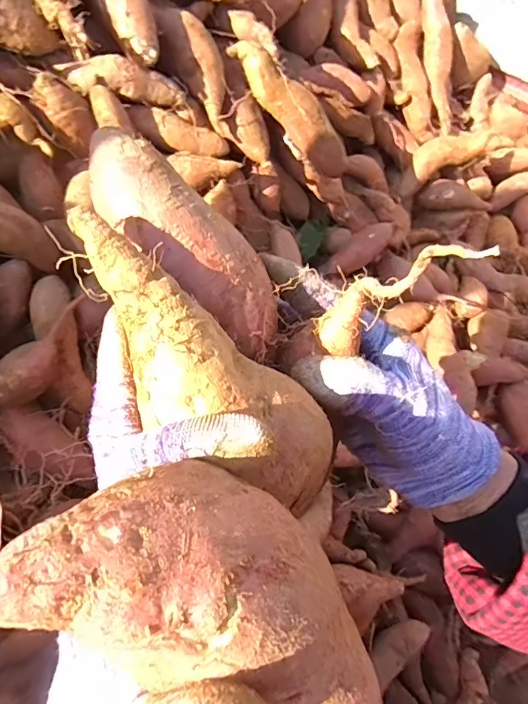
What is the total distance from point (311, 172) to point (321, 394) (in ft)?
1.45

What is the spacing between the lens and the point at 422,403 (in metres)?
0.21

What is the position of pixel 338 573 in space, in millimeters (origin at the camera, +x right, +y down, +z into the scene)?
(71, 212, 453)

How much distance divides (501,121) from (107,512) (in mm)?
929

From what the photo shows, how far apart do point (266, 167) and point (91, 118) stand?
0.19 m

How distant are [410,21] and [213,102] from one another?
15.98 inches

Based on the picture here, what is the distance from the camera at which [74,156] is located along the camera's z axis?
1.483 ft

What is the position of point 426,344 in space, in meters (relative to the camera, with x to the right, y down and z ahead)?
(0.203, -0.010, 0.582)

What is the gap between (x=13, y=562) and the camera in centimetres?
8.8

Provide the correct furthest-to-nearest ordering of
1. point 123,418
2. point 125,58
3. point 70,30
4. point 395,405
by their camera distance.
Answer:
point 125,58 → point 70,30 → point 395,405 → point 123,418

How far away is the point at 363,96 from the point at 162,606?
0.71 meters

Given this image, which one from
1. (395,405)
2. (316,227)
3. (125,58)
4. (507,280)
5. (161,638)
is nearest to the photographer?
(161,638)

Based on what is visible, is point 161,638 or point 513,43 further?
point 513,43

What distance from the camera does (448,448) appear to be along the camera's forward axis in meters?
0.23

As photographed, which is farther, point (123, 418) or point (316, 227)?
point (316, 227)

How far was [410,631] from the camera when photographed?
0.48 metres

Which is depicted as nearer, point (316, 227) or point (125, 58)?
point (125, 58)

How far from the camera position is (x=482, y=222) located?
769mm

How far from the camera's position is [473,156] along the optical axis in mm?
689

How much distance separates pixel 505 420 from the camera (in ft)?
1.90

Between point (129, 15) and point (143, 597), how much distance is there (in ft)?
1.63

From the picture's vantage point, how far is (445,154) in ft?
2.26

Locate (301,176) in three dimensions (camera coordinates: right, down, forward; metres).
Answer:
(0.048, -0.228, 0.589)
